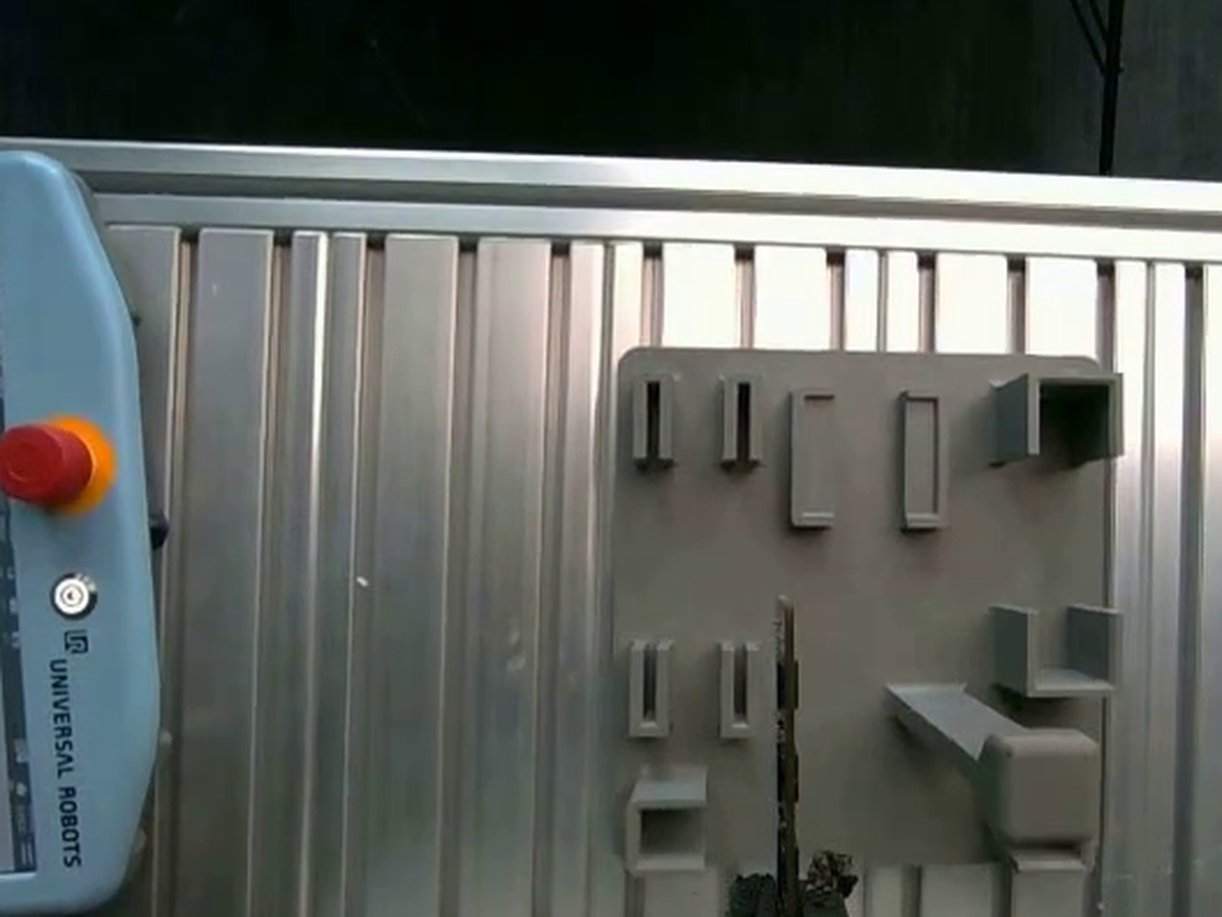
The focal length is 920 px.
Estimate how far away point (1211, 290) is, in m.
0.399
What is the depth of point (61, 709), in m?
0.344
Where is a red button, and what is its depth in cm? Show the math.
Location: (42, 461)
Edge pixels: (42, 424), (42, 505)
Apparent size = 505 - 424 = 81 px
Physical size ~ 2.9 cm
Depth = focal length * physical size / apparent size = 920 * 2.9 / 81 = 32.9 cm
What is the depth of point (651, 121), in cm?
121.8
